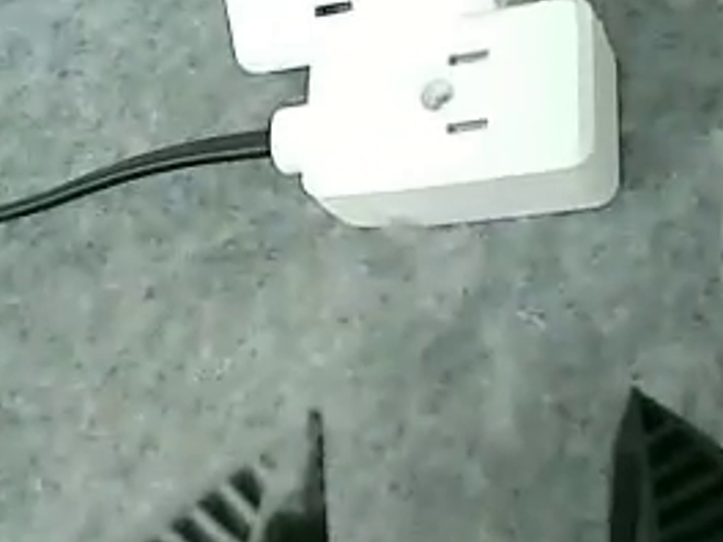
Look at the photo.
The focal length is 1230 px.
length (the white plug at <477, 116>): 58 mm
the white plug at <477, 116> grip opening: 34 mm
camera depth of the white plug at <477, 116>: 194 mm
